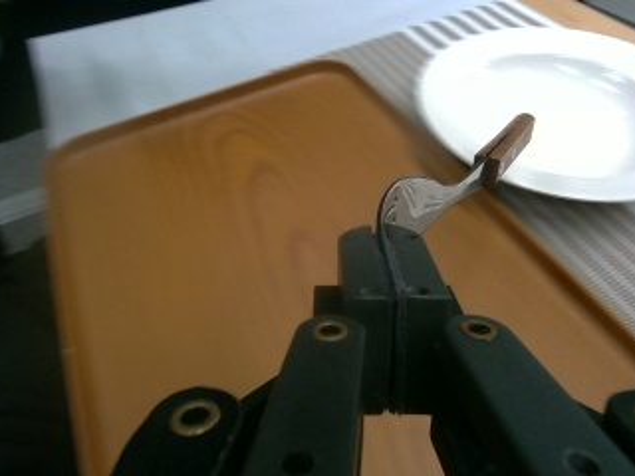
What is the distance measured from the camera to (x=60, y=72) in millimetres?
431

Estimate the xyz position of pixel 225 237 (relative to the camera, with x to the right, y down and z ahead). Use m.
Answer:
(-0.060, -0.001, 0.287)

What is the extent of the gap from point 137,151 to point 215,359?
0.643ft

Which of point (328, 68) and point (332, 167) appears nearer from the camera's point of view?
point (332, 167)

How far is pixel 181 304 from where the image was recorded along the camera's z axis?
25.8 centimetres

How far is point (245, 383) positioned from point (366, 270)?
0.158 m

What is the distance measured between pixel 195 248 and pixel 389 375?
223mm

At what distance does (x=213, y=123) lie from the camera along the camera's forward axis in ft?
1.192

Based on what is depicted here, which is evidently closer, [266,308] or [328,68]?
[266,308]

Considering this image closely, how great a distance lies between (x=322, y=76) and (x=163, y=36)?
191 millimetres

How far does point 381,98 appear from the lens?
0.360 m

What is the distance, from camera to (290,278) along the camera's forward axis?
0.861ft

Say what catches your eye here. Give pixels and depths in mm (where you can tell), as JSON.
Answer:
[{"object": "utensil", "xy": [437, 193]}, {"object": "white plate", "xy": [602, 110], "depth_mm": 328}, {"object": "brown wooden tray", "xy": [185, 256], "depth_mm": 280}]

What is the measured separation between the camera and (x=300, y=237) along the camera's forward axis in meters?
0.282

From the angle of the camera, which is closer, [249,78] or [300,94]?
[300,94]

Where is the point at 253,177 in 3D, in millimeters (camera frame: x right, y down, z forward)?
(-47, -44, 320)

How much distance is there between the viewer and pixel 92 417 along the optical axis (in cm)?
21.8

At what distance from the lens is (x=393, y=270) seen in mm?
89
